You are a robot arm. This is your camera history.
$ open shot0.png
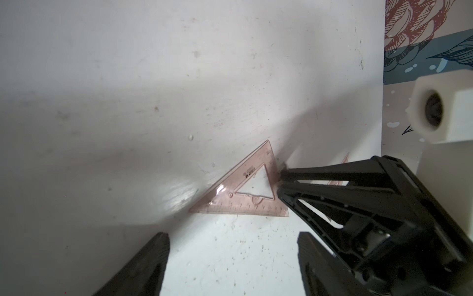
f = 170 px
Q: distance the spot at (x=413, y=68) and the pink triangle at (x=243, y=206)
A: 24.2 inches
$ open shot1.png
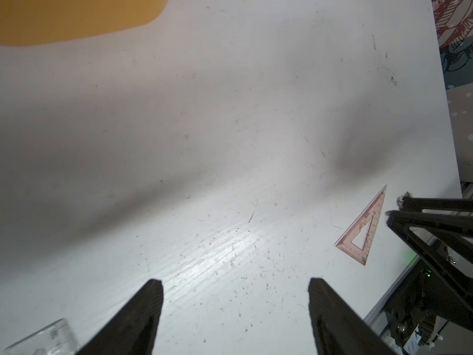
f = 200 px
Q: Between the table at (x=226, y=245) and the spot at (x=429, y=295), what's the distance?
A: 14.0 inches
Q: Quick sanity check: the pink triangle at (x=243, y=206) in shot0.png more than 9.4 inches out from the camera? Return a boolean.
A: false
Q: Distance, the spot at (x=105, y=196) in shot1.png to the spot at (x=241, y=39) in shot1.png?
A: 7.0 inches
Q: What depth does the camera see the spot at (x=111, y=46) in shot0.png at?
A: 2.9 inches
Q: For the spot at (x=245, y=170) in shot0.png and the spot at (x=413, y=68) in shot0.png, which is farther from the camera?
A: the spot at (x=413, y=68) in shot0.png
